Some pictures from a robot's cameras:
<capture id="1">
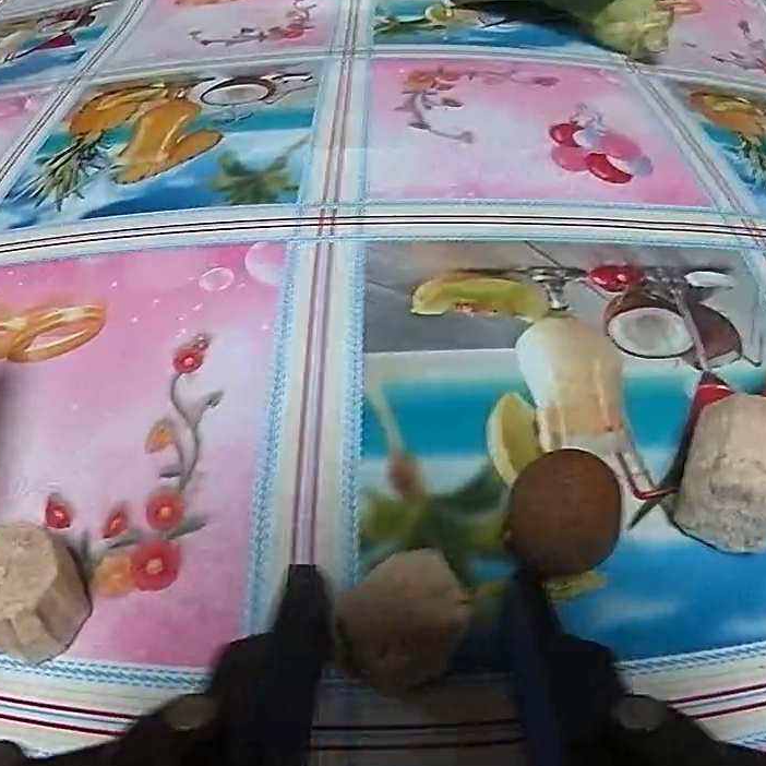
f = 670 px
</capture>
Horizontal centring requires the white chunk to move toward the right.
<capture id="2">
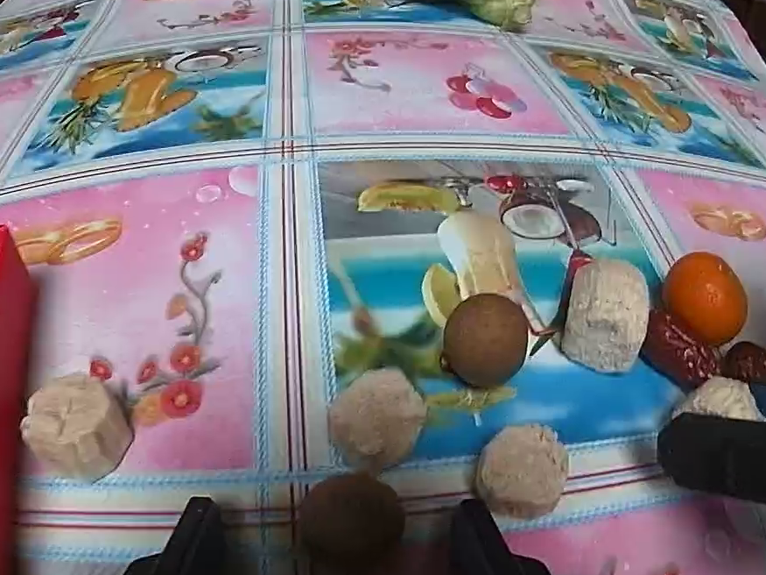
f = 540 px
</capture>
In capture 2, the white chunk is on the right.
